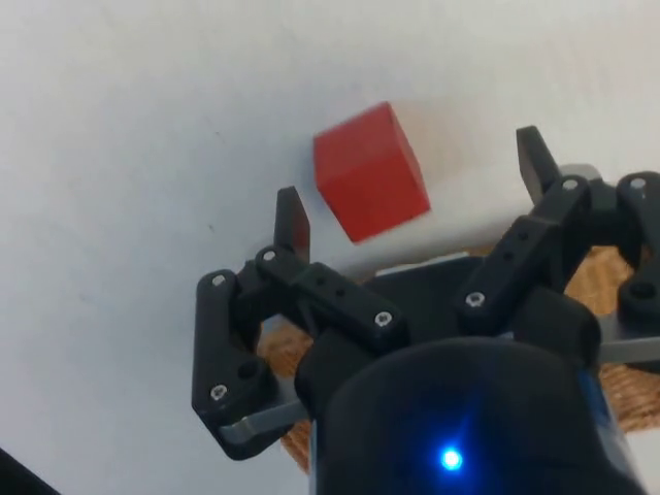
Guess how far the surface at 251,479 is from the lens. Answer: It's about 60.9 centimeters away.
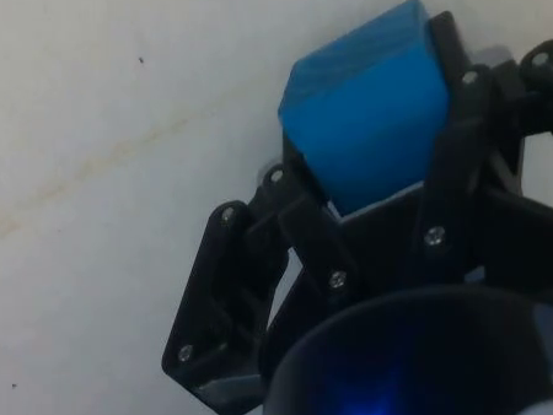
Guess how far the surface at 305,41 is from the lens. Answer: It's about 31.7 centimeters away.
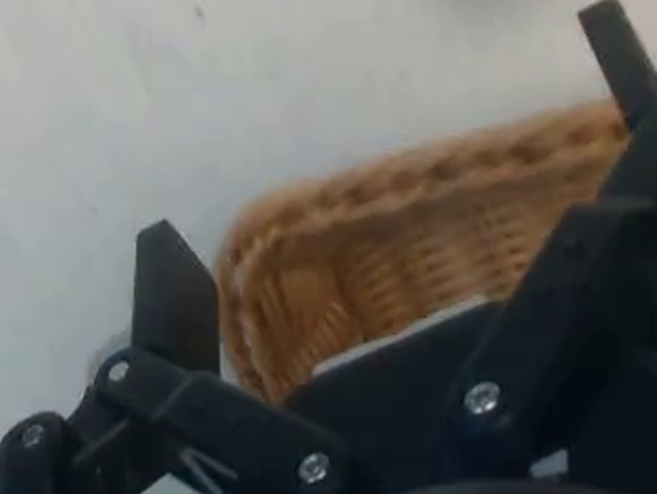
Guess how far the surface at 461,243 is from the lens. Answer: It's about 42.1 centimeters away.
